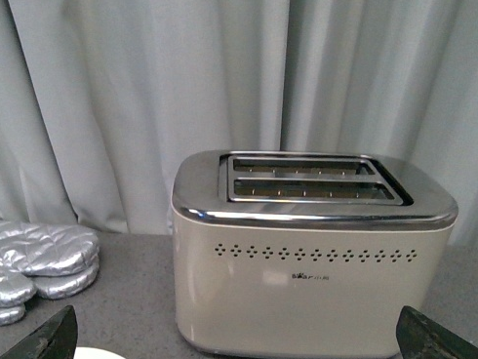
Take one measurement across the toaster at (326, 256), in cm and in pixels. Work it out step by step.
Physical span: about 23.1 cm
Edge pixels: (174, 252), (438, 260)
Span in pixels = sqrt((438 - 174)^2 + (260 - 252)^2) = 264 px
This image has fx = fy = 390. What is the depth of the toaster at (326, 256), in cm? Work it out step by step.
Distance from the camera = focal length * physical span / span in pixels = 390 * 23.1 / 264 = 34.1 cm
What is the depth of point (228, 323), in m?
0.376
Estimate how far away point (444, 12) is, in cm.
46.1
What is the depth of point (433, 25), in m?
0.457
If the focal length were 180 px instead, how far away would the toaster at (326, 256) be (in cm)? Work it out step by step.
Distance from the camera = focal length * physical span / span in pixels = 180 * 23.1 / 264 = 15.8 cm
